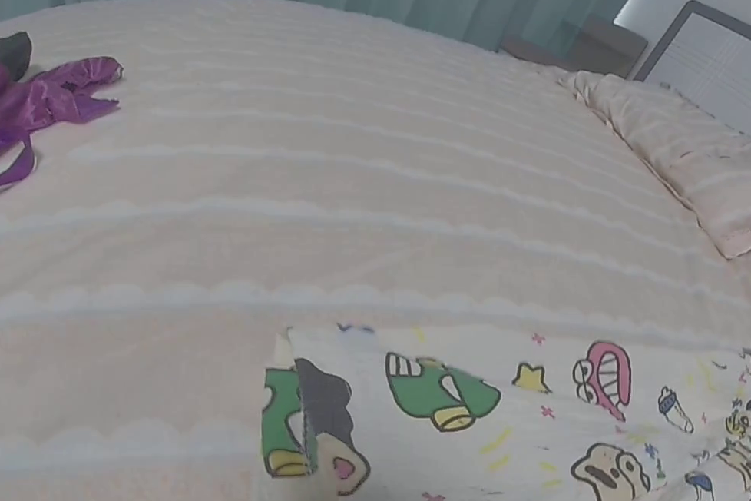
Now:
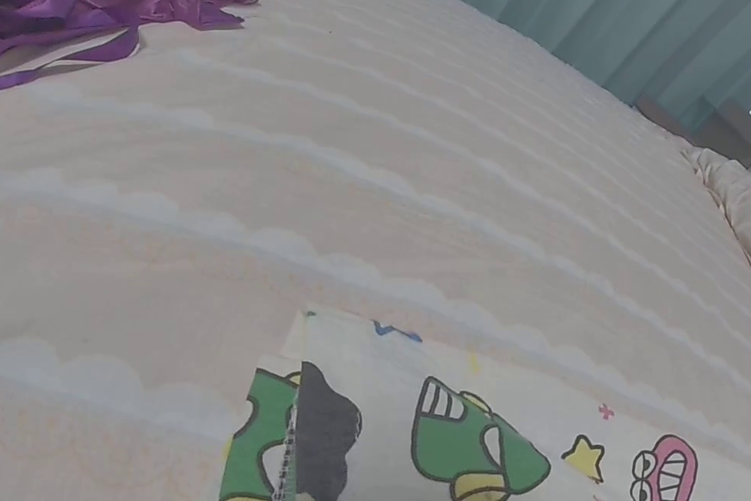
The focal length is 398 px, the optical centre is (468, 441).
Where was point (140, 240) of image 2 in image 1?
[125, 325]
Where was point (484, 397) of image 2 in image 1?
[435, 356]
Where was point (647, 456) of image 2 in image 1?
[583, 364]
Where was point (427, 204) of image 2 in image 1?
[339, 217]
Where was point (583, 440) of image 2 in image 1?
[524, 366]
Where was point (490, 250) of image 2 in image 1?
[404, 239]
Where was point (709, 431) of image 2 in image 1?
[637, 330]
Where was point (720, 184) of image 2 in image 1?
[602, 101]
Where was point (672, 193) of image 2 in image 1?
[555, 126]
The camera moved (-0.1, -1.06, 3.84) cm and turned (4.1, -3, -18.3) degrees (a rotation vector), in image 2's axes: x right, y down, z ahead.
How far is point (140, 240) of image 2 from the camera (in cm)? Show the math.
Same point in image 1: (125, 325)
Lens distortion: too large to triangulate
Estimated depth ≈ 11.0 cm
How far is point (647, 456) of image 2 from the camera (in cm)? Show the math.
Same point in image 1: (583, 364)
Lens distortion: too large to triangulate
Estimated depth ≈ 17.6 cm
